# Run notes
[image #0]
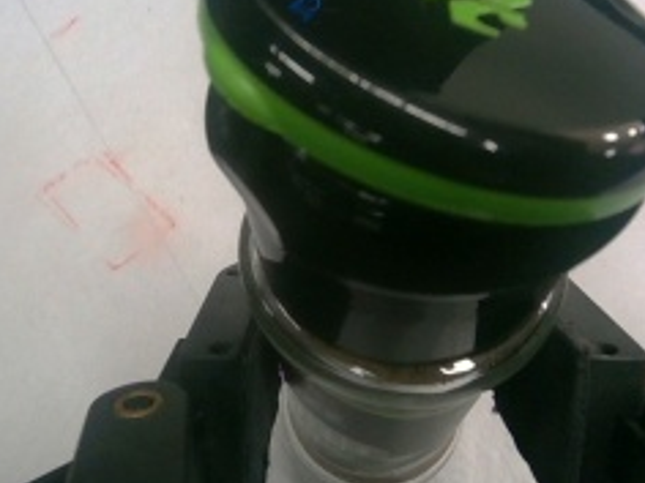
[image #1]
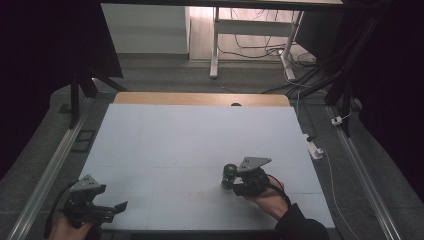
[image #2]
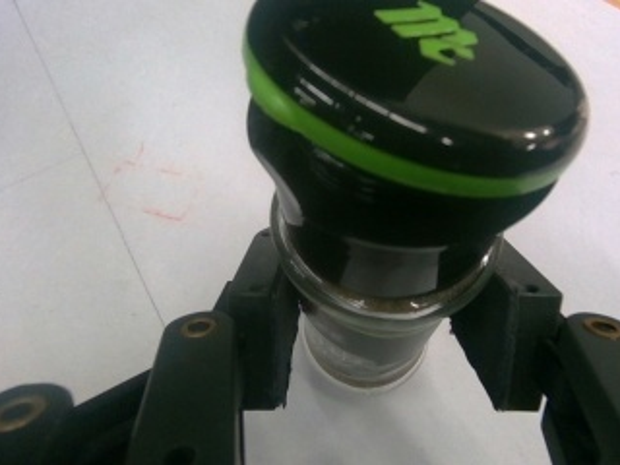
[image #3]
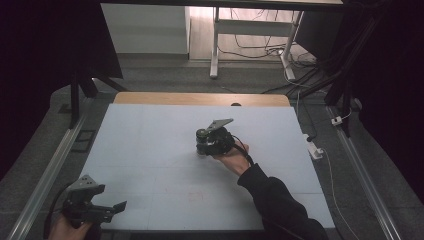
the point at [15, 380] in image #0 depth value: 16.1 cm
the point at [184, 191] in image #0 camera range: 19.4 cm
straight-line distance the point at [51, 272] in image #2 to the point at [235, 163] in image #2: 8.8 cm
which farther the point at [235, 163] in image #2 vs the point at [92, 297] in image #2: the point at [235, 163] in image #2
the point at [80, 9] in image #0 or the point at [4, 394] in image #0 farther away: the point at [80, 9] in image #0
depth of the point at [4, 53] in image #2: 25.3 cm
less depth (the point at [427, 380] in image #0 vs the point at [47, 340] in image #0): the point at [427, 380] in image #0
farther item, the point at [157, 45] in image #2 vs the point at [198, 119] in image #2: the point at [157, 45] in image #2
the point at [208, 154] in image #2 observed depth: 20.2 cm
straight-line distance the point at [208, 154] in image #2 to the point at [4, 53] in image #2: 15.3 cm
